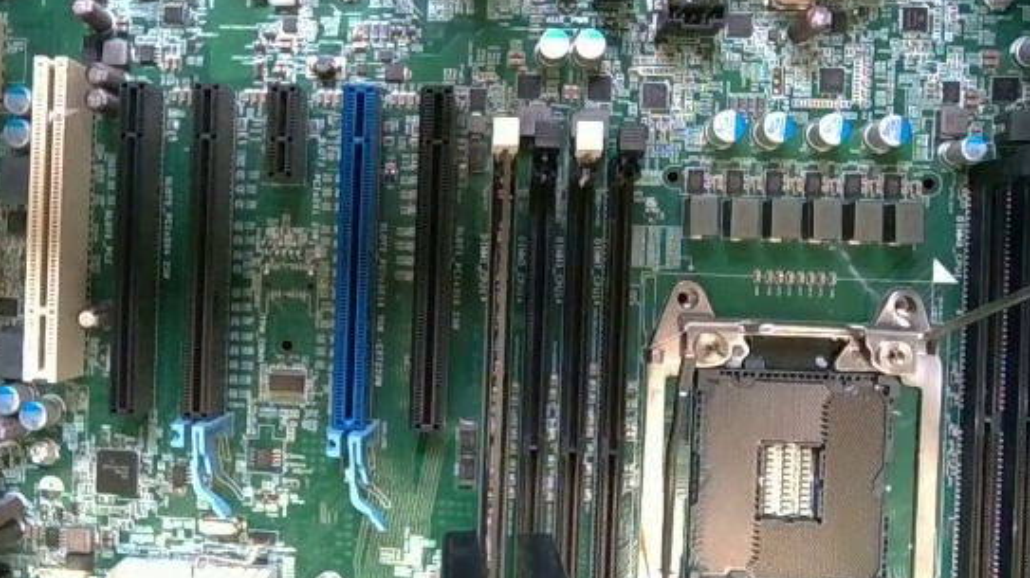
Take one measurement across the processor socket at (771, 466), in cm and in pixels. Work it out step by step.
Actual span ≈ 7.8 cm
Opposite edges: (639, 462), (939, 473)
Apparent span = sqrt((939 - 639)^2 + (473 - 462)^2) = 300 px
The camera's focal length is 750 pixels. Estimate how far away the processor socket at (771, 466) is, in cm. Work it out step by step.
Depth = focal length * actual span / apparent span = 750 * 7.8 / 300 = 19.5 cm
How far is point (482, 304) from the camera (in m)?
0.20
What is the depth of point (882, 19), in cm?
19.6
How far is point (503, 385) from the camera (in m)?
0.20
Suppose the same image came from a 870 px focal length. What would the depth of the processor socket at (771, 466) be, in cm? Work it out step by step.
Depth = focal length * actual span / apparent span = 870 * 7.8 / 300 = 22.6 cm
